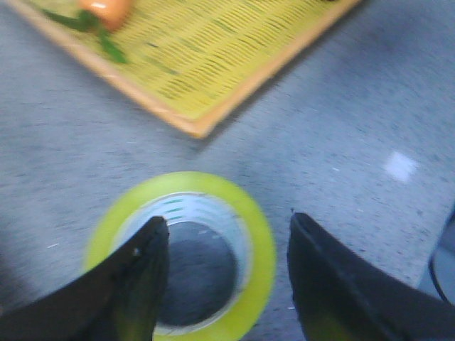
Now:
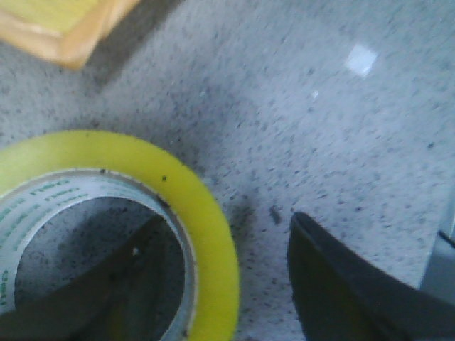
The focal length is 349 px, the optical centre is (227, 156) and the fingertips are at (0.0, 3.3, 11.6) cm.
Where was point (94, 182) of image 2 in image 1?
[195, 203]
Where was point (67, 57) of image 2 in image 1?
[198, 131]
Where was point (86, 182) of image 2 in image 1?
[189, 202]
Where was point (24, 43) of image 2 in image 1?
[175, 122]
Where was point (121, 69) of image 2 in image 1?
[209, 144]
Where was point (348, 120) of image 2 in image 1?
[358, 189]
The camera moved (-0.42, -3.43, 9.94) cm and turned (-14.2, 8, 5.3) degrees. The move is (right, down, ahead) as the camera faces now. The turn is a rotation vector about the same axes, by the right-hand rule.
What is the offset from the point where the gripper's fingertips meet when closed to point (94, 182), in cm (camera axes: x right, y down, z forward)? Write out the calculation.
Same point in image 1: (195, 203)
Lens distortion: small
With the camera's turn undone = (195, 203) rotated by (14.2, -8, -5.3) degrees = (145, 121)
Shift in y = 121 − 182 = -61 px
Pixels from centre = 121 − 156 = -35 px
Depth = (focal length × move down − pixels from centre × move ahead) ÷ shift = (349 × (-3.43) − (-35) × 9.94) ÷ (-61) = (-1197.07 − (-347.9)) ÷ (-61) = -849.17 ÷ (-61) = 13.9 cm
Right of the camera = (x − centre x) × depth ÷ focal length = (94 − 227) × 13.9 ÷ 349 = -5.3 cm
Down from the camera = (y − centre y) × depth ÷ focal length = (182 − 156) × 13.9 ÷ 349 = 1.0 cm
Offset = (right, down, depth) − fingertips = (-5.3, 1.0, 13.9) − (0.0, 3.3, 11.6) = (-5.3, -2.3, 2.3) cm
Between the fingers? no
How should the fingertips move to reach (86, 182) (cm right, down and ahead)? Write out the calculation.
Same point in image 1: (189, 202)
Lens distortion: small
With the camera's turn undone = (189, 202) rotated by (14.2, -8, -5.3) degrees = (139, 121)
Shift in y = 121 − 182 = -61 px
Pixels from centre = 121 − 156 = -35 px
Depth = (focal length × move down − pixels from centre × move ahead) ÷ shift = (349 × (-3.43) − (-35) × 9.94) ÷ (-61) = (-1197.07 − (-347.9)) ÷ (-61) = -849.17 ÷ (-61) = 13.9 cm
Right of the camera = (x − centre x) × depth ÷ focal length = (86 − 227) × 13.9 ÷ 349 = -5.6 cm
Down from the camera = (y − centre y) × depth ÷ focal length = (182 − 156) × 13.9 ÷ 349 = 1.0 cm
Offset = (right, down, depth) − fingertips = (-5.6, 1.0, 13.9) − (0.0, 3.3, 11.6) = (-5.6, -2.3, 2.3) cm
Between the fingers? no
